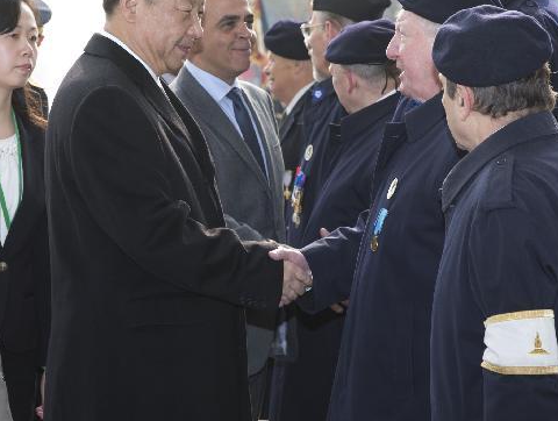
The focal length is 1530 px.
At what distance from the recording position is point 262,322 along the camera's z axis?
5315 mm

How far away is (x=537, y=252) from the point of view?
3.29 m

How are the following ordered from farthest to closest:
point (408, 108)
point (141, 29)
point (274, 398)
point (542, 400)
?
point (274, 398), point (408, 108), point (141, 29), point (542, 400)

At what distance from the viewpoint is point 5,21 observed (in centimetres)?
512

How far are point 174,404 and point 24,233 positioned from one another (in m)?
1.20

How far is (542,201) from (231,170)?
7.65ft

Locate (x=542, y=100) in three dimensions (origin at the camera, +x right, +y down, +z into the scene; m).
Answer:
(0.60, -0.25, 3.54)

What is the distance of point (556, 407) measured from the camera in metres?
3.25

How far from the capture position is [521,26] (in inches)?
137

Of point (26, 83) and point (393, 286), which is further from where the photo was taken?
point (26, 83)

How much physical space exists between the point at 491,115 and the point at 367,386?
1243 millimetres

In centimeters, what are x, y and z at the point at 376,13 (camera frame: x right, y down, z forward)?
(44, -90, 702)

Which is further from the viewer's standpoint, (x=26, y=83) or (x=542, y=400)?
(x=26, y=83)

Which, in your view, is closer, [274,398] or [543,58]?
[543,58]

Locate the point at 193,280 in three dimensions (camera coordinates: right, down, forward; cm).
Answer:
(-22, 18, 398)

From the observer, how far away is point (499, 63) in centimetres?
346

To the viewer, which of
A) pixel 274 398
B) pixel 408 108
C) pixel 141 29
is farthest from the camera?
pixel 274 398

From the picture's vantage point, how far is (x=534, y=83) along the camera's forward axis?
139 inches

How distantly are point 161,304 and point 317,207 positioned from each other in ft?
5.68

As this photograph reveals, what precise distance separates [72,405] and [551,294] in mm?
1380

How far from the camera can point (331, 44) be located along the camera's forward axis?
576 cm

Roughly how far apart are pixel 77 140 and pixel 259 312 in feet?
4.96

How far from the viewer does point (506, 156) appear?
3.45 m
